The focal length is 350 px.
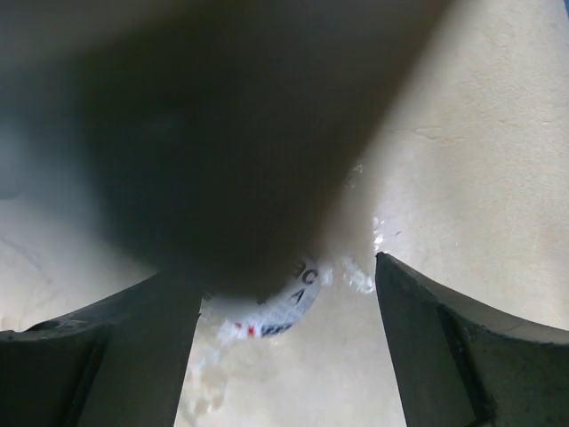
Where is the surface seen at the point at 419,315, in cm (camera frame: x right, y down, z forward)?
(3.6, 2.7, 9.8)

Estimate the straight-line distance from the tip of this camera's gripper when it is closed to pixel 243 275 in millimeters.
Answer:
89

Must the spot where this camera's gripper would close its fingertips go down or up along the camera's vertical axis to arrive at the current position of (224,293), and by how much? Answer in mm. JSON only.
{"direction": "down", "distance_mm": 31}

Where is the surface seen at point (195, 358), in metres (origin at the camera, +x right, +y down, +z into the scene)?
(-0.067, 0.097, 0.241)

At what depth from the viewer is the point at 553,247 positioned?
8.26 inches

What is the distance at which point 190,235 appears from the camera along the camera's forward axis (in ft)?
0.75

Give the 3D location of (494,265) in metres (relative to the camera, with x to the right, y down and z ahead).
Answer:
(0.126, 0.029, 0.214)

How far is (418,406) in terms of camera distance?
0.325 ft

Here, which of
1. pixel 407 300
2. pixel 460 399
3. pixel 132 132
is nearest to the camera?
pixel 460 399

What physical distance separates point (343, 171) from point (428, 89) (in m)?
0.07

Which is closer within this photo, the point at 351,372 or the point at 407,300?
the point at 407,300

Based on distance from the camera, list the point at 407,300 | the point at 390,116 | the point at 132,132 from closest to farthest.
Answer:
1. the point at 407,300
2. the point at 390,116
3. the point at 132,132

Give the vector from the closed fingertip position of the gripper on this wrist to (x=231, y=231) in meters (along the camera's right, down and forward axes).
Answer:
(-0.037, -0.010, 0.077)

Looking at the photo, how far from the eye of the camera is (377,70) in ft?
0.67

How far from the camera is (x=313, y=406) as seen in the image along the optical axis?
24.1 cm

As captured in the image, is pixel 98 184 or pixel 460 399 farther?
pixel 98 184

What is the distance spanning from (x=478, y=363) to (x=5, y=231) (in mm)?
286

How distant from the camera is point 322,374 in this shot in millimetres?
236

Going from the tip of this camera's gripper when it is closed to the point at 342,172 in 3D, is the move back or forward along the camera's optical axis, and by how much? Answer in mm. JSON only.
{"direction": "forward", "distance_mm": 63}

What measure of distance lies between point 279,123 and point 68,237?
0.526 ft

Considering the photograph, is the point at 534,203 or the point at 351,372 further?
the point at 351,372

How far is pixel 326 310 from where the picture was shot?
22.8 centimetres

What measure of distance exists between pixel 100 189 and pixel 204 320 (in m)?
0.11

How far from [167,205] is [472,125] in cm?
19.3

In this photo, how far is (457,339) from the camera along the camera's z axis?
7.6 centimetres

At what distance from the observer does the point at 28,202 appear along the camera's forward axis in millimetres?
231

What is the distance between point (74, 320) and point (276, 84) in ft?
0.58
